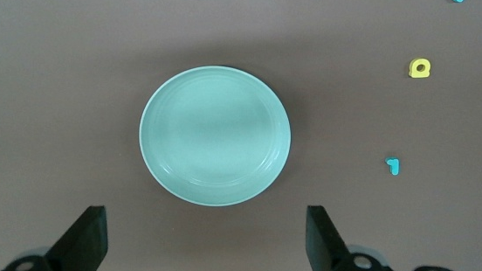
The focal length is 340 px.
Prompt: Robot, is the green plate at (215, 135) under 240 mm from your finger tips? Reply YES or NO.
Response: NO

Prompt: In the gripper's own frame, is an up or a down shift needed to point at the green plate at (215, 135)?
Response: down

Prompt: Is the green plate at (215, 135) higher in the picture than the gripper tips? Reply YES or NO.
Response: YES

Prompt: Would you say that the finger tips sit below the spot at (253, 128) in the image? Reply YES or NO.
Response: YES

